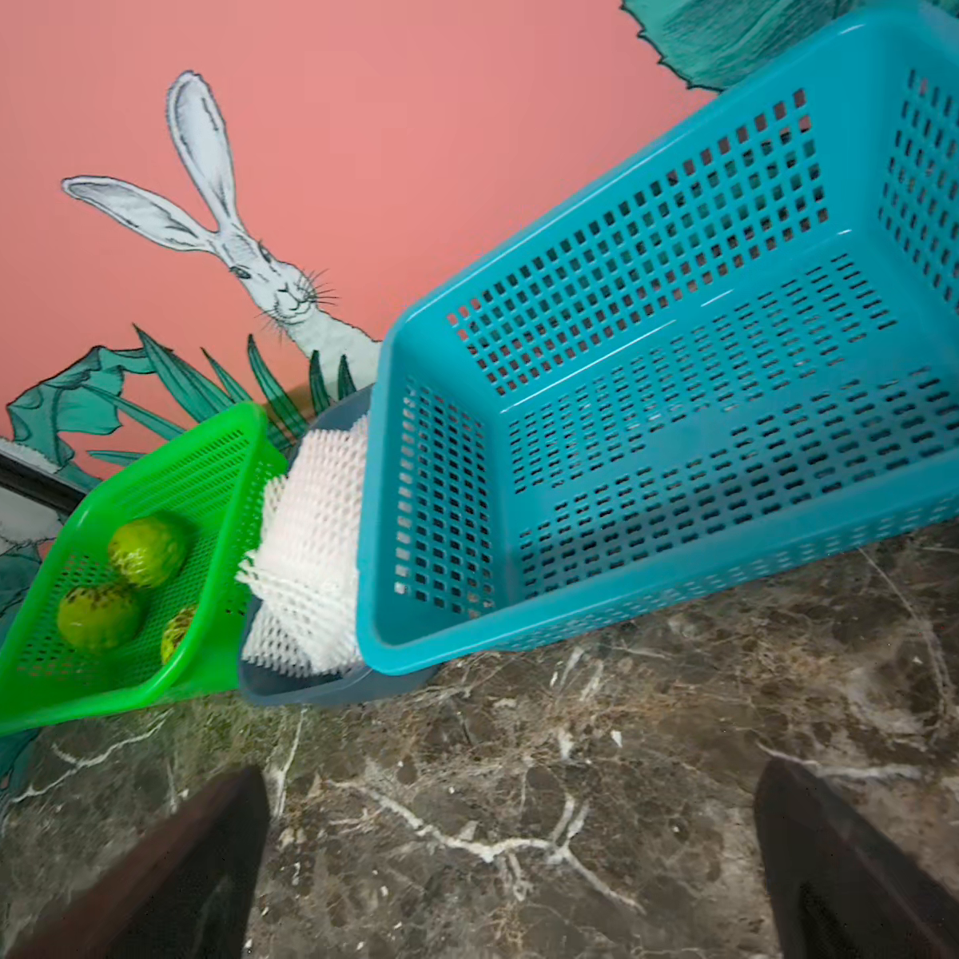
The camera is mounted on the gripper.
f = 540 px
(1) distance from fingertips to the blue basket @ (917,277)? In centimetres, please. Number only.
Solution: 35.8
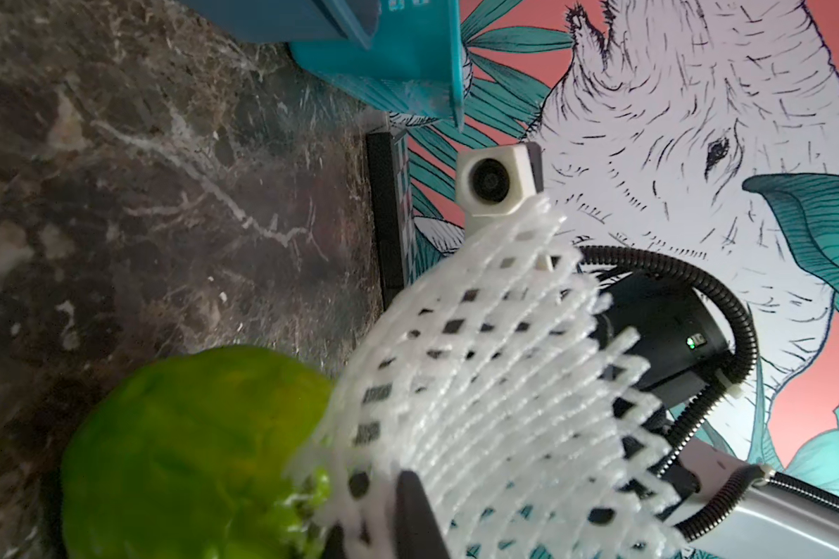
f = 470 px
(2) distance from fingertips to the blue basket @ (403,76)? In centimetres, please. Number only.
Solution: 22.6
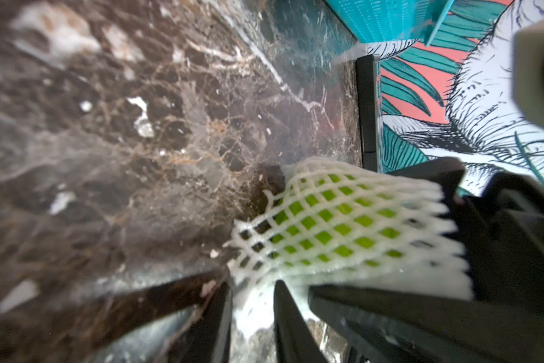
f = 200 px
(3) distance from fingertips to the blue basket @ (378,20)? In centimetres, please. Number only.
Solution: 33.7
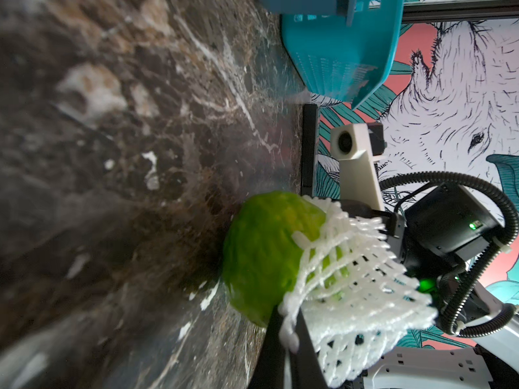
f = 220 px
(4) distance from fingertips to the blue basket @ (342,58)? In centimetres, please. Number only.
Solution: 22.0
